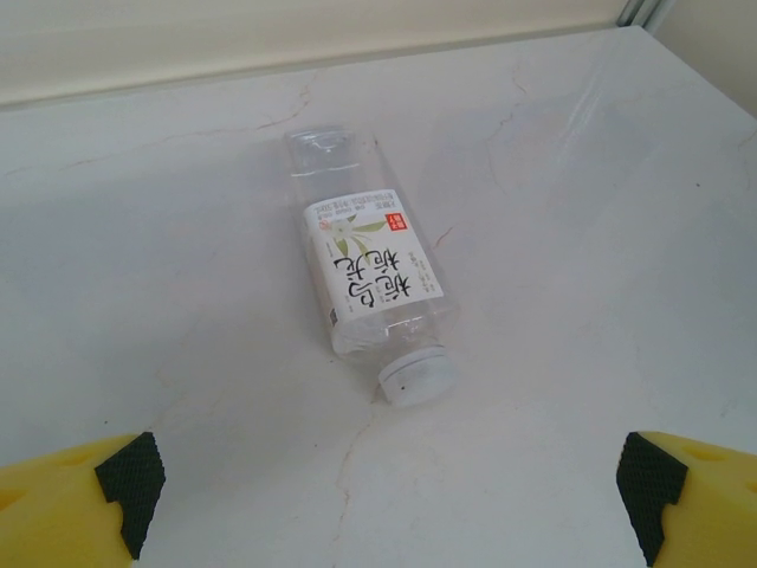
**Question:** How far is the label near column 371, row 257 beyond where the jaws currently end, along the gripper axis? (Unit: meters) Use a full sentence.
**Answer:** In the gripper's forward direction, the gap from the tips to the label near column 371, row 257 measures 0.172 meters.

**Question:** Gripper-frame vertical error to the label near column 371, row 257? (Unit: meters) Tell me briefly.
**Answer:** You'd move 0.028 meters down.

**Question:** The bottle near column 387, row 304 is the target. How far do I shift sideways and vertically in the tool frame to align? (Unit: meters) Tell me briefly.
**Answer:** Move the gripper 0.002 meters right and 0.045 meters down.

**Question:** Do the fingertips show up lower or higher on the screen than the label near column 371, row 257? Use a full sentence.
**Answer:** In the photo, the fingertips appear lower than the label near column 371, row 257.

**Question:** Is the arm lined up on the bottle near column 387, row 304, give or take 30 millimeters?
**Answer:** no

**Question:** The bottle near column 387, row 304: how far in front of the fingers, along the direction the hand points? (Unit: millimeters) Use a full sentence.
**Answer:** Along where the gripper points, the separation between its tips and the bottle near column 387, row 304 is 148 millimeters.

